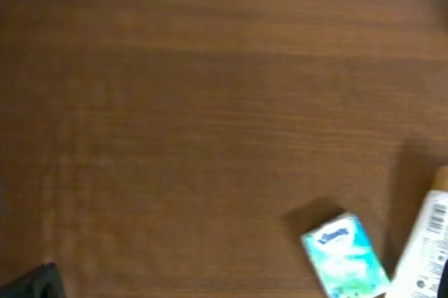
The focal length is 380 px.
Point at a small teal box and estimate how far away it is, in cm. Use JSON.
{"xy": [349, 267], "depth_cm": 34.0}
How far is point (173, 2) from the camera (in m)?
0.426
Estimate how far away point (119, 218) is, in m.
0.377
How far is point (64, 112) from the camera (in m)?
0.399
